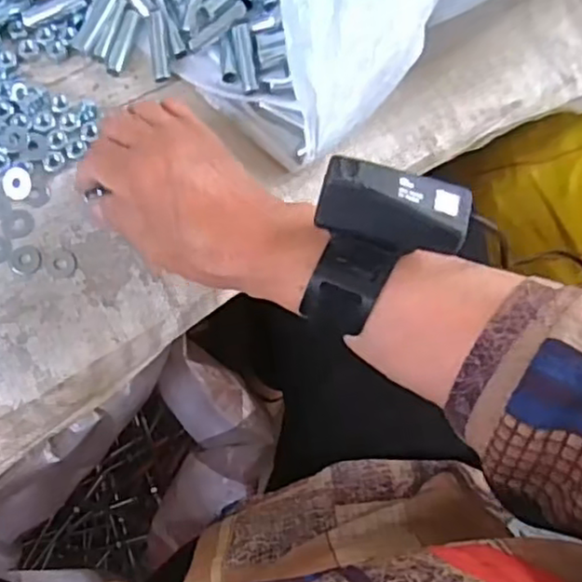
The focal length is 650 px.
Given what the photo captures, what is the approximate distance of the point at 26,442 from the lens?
376mm

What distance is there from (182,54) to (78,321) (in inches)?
7.66

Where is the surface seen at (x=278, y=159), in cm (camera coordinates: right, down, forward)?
(-1.2, -8.4, 45.8)

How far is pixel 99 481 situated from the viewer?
0.72 meters

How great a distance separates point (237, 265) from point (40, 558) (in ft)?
1.68

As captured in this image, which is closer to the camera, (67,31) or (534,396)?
(534,396)

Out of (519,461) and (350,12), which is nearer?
(519,461)

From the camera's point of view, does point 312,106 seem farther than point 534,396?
Yes

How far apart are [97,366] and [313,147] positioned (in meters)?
0.20

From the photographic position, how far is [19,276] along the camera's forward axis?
0.39m

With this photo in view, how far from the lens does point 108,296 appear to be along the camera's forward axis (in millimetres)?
402

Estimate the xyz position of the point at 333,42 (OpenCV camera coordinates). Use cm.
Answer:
(2.0, -14.5, 43.0)

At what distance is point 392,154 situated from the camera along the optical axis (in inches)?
18.94

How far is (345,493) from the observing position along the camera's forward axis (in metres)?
0.44

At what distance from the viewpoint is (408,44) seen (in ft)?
1.41

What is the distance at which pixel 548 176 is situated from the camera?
0.61 m

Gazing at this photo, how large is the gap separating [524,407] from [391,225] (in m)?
0.11

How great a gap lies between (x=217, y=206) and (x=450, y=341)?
13.7 cm

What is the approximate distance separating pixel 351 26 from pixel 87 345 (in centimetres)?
24.5

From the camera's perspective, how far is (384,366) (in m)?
0.37

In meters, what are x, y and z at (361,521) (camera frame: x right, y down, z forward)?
(0.042, 0.143, 0.403)
